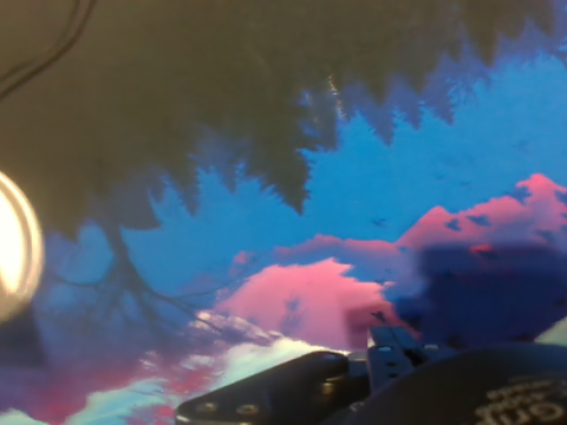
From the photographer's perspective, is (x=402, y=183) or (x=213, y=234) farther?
(x=213, y=234)

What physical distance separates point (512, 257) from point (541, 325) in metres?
0.057

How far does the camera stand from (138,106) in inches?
17.36

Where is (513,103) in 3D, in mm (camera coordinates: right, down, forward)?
(171, -81, 395)

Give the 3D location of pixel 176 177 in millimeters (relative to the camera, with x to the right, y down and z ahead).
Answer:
(-88, -29, 441)

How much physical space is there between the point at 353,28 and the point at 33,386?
16.14 inches

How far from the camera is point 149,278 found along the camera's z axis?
0.454 m

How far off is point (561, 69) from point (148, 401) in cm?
42.5

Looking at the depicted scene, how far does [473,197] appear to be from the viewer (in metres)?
0.405

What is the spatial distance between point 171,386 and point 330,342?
14.2 cm

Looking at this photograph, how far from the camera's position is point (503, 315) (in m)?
0.410

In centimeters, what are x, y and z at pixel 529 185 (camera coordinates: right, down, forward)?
(18.5, -2.0, 39.8)

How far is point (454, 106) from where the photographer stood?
1.318ft

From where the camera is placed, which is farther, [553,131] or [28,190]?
[28,190]

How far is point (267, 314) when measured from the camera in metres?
0.440

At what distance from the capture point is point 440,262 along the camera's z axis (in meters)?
0.413

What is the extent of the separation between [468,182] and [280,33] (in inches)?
7.29

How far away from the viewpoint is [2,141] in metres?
0.462

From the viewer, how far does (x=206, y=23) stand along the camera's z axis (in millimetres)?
426

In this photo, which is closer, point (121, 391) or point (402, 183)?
point (402, 183)

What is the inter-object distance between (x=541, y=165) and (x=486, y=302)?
0.112 meters
